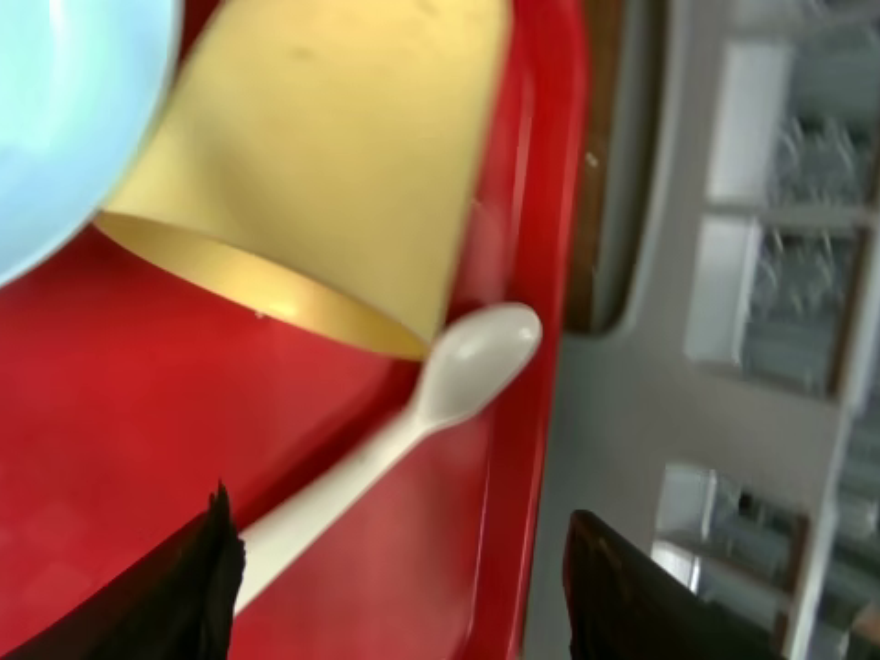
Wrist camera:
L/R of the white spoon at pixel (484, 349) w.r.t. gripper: right
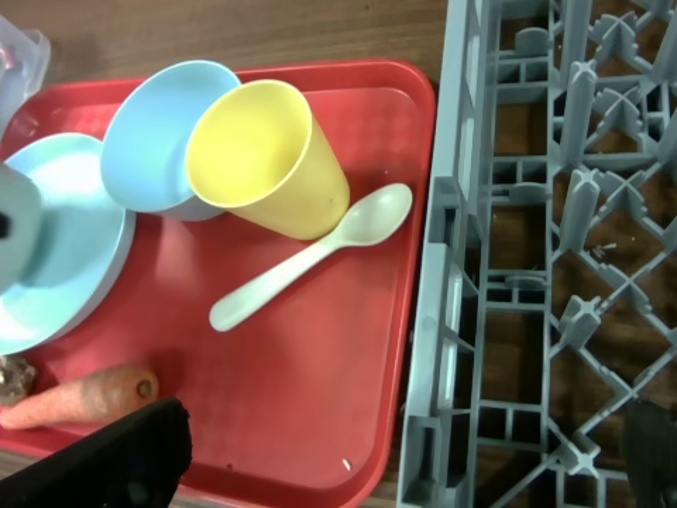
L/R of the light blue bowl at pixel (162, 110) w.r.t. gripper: left
